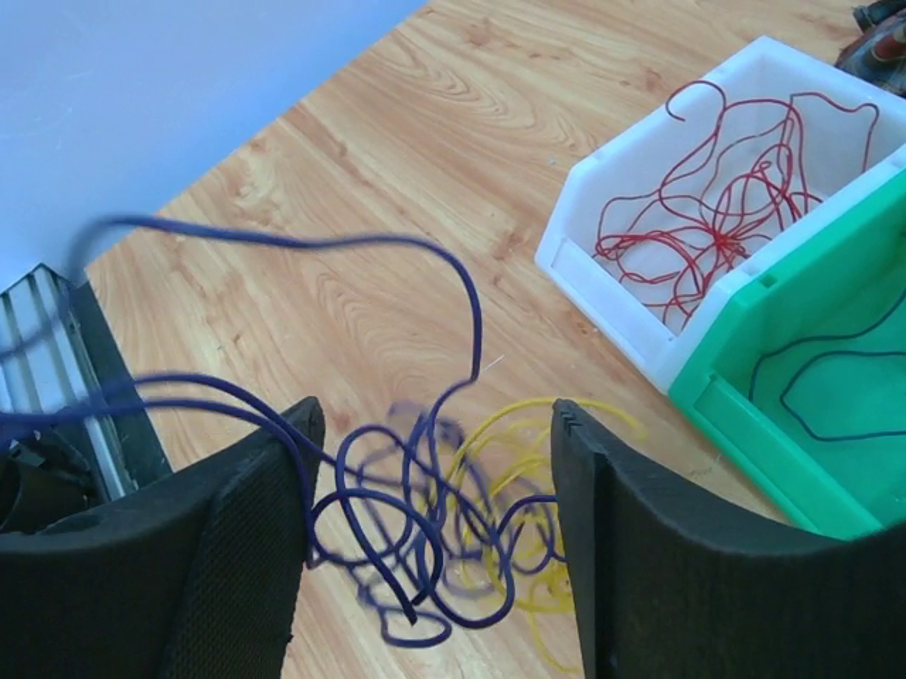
Turning the photo upside down by flipping it top to bottom, on which side would the white plastic bin at <770, 70> appear, left or right?
Answer:
right
With the camera held level facing south, which way from centre lies the white plastic bin at <770, 70>, west or east?
Answer:
west
